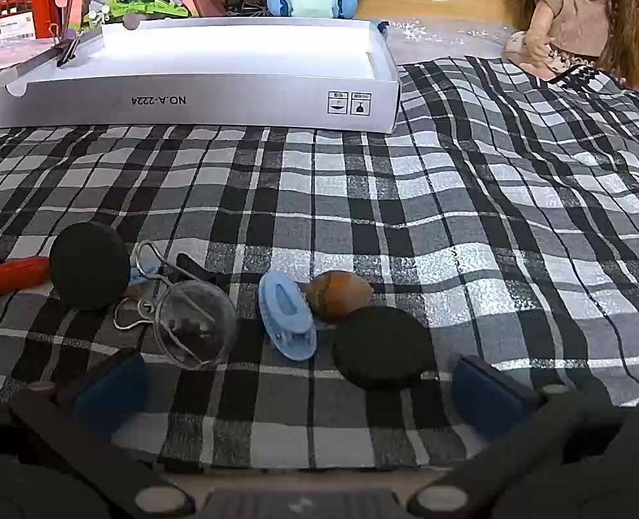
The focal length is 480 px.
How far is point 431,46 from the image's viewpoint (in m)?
0.488

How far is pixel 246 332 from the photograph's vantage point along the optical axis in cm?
16.5

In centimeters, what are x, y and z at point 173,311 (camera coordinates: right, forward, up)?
(-4.7, 15.0, -1.7)

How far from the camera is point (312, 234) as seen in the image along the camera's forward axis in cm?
20.7

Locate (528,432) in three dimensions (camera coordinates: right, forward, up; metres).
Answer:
(0.035, 0.072, -0.029)

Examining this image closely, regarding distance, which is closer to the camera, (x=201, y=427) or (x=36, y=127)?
(x=201, y=427)

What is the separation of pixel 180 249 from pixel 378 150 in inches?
5.24

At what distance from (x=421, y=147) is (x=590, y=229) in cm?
10.7

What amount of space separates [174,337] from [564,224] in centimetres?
19.1

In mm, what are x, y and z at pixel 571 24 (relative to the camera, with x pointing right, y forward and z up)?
(285, 442, 260)

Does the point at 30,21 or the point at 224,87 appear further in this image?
the point at 30,21

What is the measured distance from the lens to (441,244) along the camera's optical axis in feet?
0.666

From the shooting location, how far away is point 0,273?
16.2 cm

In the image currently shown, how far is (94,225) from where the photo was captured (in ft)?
0.533

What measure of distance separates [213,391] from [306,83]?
0.642 feet

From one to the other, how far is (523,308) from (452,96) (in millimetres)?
203

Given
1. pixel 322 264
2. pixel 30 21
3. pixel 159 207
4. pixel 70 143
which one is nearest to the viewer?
pixel 322 264

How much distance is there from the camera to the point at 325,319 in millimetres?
170

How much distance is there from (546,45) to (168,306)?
0.451 m

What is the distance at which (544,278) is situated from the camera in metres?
0.189

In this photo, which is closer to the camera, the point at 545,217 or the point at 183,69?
the point at 545,217

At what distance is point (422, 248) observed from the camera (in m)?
0.205

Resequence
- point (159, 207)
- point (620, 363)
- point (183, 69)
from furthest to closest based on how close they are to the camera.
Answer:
point (183, 69)
point (159, 207)
point (620, 363)
